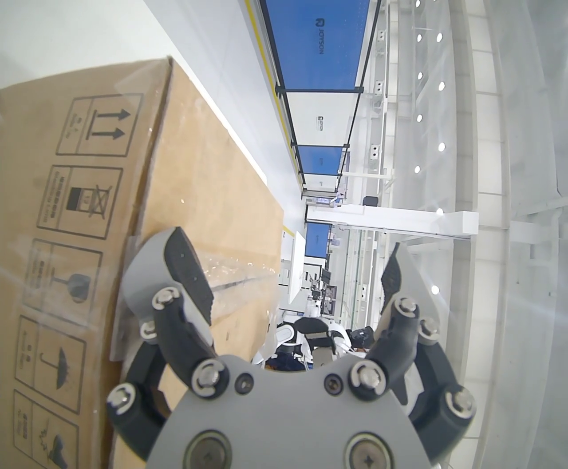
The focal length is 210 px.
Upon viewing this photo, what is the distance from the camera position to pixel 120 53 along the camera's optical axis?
215 mm

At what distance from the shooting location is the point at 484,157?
14.003ft

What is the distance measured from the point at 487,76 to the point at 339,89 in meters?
4.237

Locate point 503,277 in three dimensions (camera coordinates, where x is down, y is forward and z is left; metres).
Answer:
(0.911, 4.179, -4.531)

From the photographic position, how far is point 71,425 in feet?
0.271

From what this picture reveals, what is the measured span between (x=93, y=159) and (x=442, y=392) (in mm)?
169

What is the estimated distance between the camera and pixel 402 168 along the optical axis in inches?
234.28

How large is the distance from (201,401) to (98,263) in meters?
0.075

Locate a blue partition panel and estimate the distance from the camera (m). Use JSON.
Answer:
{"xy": [310, 57], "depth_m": 2.270}

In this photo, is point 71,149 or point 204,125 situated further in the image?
point 204,125

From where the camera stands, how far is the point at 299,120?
3365 millimetres

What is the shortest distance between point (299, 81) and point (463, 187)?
4.342 metres

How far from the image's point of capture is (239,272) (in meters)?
0.208

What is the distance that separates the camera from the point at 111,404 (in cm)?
6.2

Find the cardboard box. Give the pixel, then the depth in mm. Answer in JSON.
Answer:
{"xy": [212, 177], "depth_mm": 143}

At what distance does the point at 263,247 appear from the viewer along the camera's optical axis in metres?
0.274

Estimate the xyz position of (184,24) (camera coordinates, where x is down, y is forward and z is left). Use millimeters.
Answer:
(-1162, 1081, 582)

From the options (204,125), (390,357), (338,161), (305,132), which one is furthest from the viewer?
(338,161)

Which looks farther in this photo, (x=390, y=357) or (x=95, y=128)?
(x=95, y=128)
